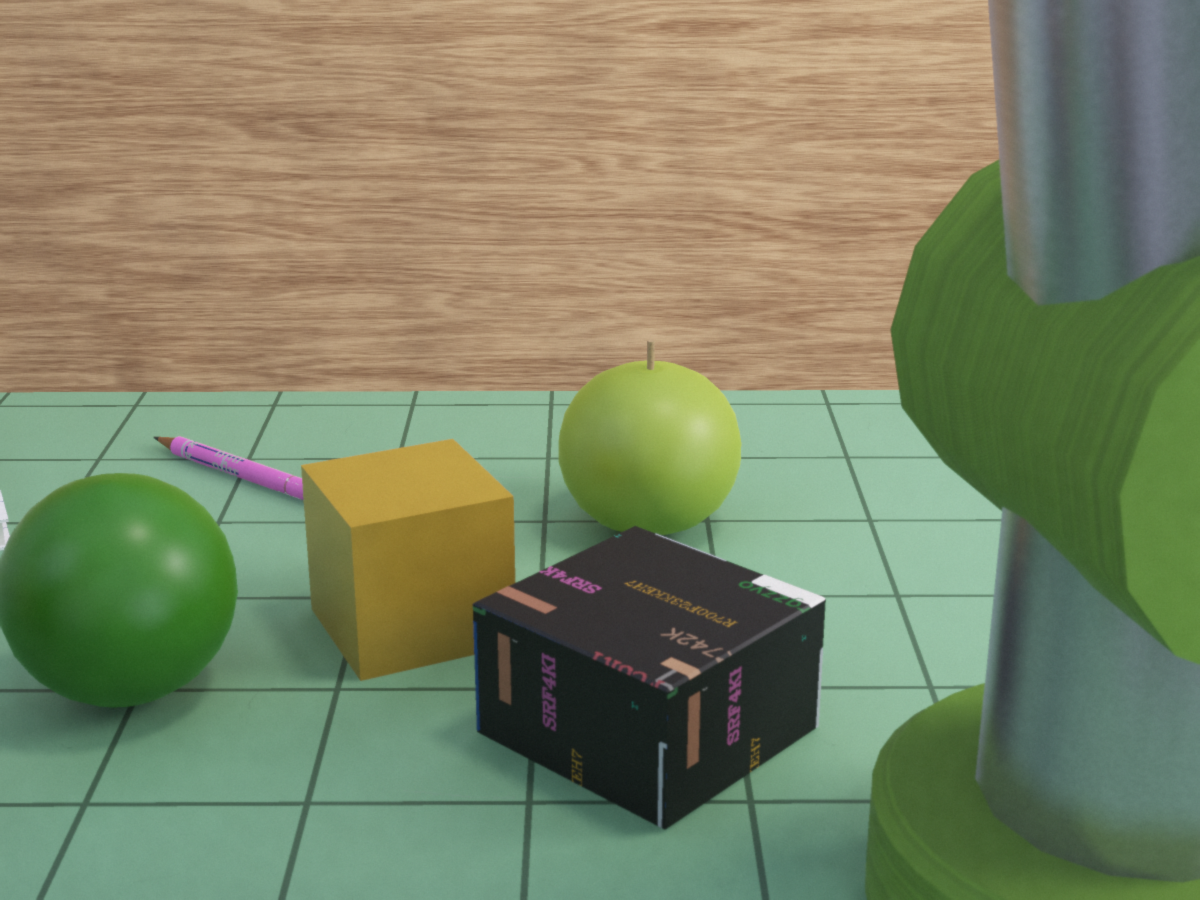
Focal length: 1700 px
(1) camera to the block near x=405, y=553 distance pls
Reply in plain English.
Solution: The block near x=405, y=553 lies at roughly 49.6 centimetres from the camera.
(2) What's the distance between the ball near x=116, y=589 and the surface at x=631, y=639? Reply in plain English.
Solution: The real-world distance between the ball near x=116, y=589 and the surface at x=631, y=639 is approximately 13.9 centimetres.
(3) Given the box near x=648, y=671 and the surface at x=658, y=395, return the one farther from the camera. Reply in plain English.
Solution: Comparing how far the box near x=648, y=671 and the surface at x=658, y=395 are from the camera, the farther is the surface at x=658, y=395.
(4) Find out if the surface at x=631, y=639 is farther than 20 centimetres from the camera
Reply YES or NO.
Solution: YES
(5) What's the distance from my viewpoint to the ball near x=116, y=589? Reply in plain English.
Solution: The depth of the ball near x=116, y=589 is 45.4 centimetres.
